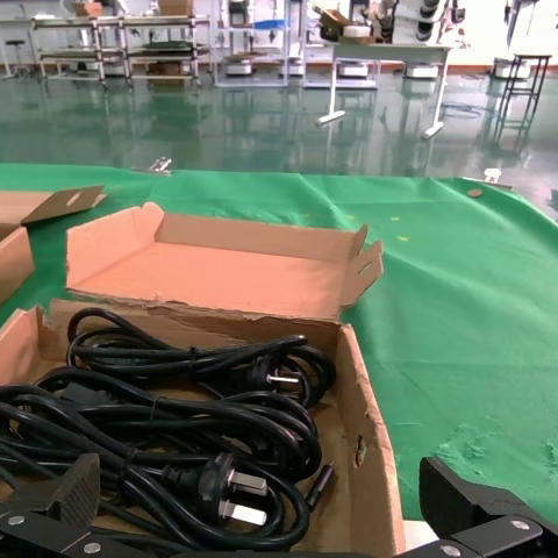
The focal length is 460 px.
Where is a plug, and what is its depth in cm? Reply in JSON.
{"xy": [213, 483], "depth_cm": 22.8}
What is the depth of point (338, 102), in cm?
439.7
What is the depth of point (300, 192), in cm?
65.5
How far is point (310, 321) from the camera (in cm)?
32.4
